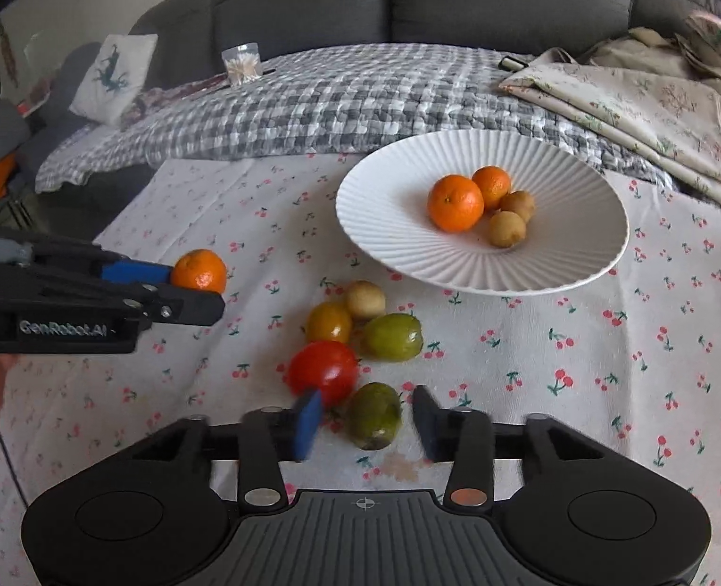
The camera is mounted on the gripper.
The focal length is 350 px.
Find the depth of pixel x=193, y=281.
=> Estimated at 0.175 m.
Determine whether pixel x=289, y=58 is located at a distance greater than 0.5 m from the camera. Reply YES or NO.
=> YES
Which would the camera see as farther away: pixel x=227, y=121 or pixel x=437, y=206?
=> I'd go with pixel x=227, y=121.
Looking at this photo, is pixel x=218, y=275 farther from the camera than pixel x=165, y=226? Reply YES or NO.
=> NO
